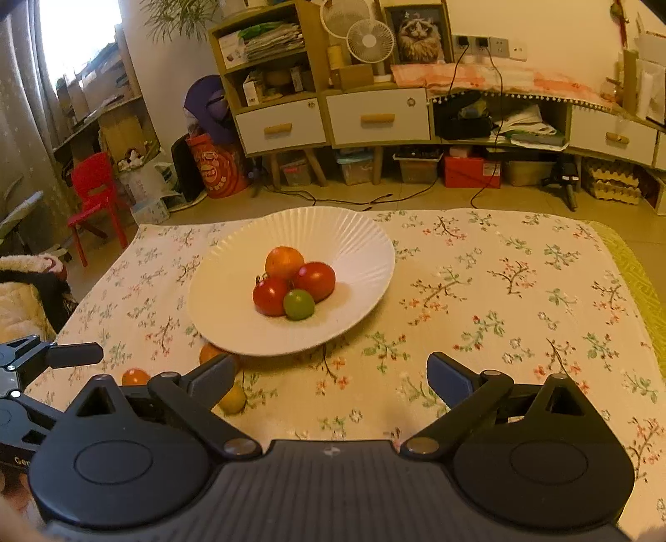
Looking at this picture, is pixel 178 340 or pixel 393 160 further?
pixel 393 160

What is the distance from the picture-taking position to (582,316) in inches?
8.58

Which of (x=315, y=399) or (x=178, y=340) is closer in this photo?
(x=315, y=399)

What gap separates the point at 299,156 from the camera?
1.238m

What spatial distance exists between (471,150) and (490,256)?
3.072 feet

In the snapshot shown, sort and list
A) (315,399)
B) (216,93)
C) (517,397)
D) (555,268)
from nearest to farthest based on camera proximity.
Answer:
(517,397), (315,399), (555,268), (216,93)

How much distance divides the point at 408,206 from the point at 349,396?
92.6 centimetres

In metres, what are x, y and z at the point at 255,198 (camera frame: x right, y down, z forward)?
(-0.338, -0.387, 1.344)

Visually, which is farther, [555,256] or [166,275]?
[166,275]

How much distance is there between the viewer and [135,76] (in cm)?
127.1

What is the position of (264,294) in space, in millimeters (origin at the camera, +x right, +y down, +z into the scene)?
(-61, 10, 288)

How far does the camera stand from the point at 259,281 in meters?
0.296

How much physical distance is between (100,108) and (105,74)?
43.8 cm

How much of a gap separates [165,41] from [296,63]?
33.26 inches

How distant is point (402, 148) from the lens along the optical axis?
1088 millimetres

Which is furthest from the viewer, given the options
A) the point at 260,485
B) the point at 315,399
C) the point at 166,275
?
the point at 166,275

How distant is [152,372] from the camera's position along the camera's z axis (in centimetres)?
28.5

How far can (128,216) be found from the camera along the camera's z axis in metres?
1.454

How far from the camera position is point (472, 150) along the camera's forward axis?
1021 mm

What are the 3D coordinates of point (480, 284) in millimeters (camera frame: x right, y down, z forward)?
(148, 0, 280)

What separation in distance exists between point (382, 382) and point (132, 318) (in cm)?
33.3

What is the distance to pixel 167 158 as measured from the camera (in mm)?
1468

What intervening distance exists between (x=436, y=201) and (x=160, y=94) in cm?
160.5
